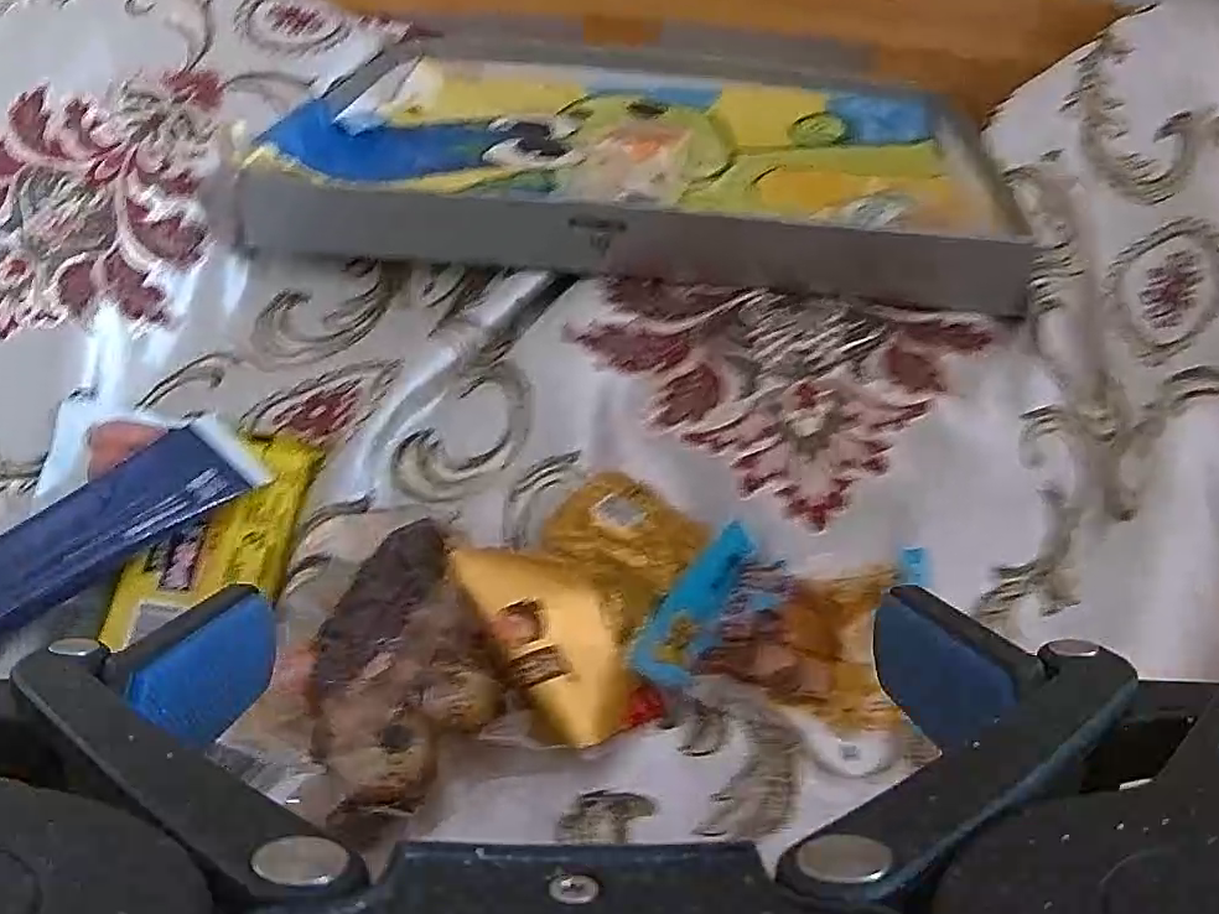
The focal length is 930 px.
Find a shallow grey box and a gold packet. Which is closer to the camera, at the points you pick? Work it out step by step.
Shallow grey box: at (291, 212), depth ≈ 40.0 cm
Gold packet: at (546, 621), depth ≈ 23.8 cm
Compare the depths: 23.8 < 40.0
Answer: gold packet
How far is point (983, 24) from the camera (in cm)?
53.1
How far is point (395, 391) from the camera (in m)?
0.330
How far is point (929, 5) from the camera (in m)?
0.534
